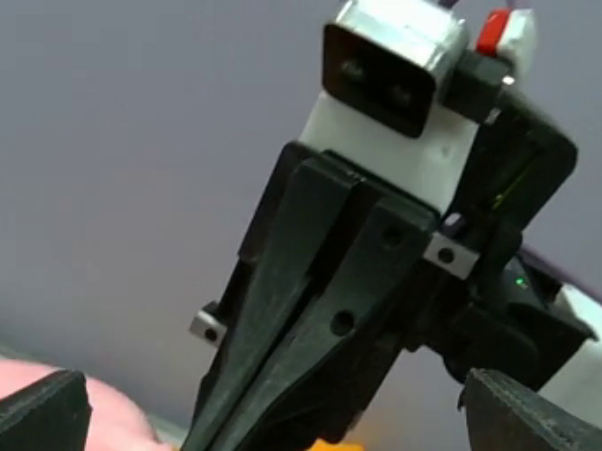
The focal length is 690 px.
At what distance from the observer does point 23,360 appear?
2.878 ft

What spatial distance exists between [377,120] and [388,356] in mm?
86

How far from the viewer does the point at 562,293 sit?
368mm

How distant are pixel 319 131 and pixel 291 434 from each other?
11.3 cm

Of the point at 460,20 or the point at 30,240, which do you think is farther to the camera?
the point at 30,240

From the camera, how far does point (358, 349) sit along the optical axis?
0.248m

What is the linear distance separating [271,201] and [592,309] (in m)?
0.210

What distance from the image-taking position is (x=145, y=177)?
781mm

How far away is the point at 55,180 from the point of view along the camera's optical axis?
808mm

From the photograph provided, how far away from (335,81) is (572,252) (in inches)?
20.62

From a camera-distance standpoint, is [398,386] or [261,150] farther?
[398,386]

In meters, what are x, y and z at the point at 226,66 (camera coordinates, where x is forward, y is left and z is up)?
(0.713, 0.075, 0.158)

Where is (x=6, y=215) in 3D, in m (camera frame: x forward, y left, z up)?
(0.842, 0.358, 0.011)

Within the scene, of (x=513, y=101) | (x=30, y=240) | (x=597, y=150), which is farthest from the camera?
(x=30, y=240)

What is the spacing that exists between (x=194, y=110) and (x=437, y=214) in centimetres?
52.7

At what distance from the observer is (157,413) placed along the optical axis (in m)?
0.896

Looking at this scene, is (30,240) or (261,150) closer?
(261,150)

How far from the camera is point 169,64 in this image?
72.7 cm

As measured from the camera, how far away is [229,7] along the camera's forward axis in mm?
692

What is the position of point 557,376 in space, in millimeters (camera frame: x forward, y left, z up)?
(341, -130, -76)

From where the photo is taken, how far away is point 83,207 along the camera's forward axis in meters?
0.813

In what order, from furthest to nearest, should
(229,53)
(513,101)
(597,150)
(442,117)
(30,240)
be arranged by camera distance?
(30,240)
(229,53)
(597,150)
(513,101)
(442,117)

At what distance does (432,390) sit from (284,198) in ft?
2.013
